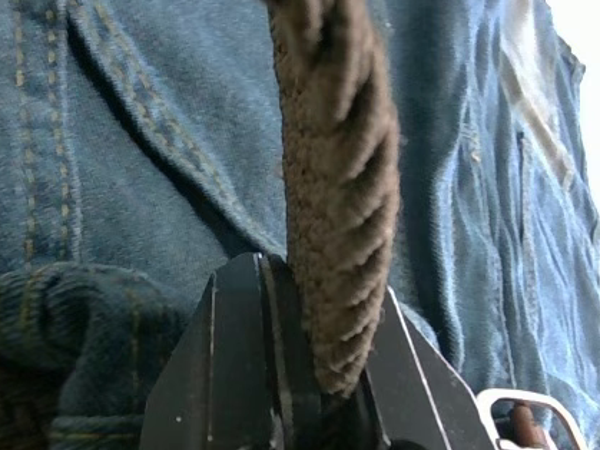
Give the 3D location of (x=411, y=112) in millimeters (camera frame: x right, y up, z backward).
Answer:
(44, 44, -231)

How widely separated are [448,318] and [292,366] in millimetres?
144

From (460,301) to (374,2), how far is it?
13.1cm

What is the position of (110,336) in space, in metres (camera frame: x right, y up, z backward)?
(-0.028, -0.016, -0.080)

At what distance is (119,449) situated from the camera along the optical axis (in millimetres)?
74

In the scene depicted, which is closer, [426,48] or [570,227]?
[426,48]

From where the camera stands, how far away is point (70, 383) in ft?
0.26

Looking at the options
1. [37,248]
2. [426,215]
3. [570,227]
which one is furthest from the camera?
[570,227]

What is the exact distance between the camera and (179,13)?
5.82 inches

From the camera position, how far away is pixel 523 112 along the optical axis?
0.33 meters

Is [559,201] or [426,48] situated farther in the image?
[559,201]

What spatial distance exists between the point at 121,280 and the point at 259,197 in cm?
6.5

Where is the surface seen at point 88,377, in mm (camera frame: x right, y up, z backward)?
(-30, -22, -77)

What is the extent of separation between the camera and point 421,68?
0.797ft

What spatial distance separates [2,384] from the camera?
89 mm

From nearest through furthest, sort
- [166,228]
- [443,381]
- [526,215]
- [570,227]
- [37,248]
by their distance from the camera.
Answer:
[443,381] → [37,248] → [166,228] → [526,215] → [570,227]

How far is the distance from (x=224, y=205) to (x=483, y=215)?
14.0 centimetres

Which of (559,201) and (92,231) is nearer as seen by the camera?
(92,231)

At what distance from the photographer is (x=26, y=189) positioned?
10.0 cm

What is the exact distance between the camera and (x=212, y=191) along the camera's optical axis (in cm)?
13.2

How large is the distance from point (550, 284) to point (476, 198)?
8.3cm

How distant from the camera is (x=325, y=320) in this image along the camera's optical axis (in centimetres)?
5.9

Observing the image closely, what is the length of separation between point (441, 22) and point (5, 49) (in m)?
0.20
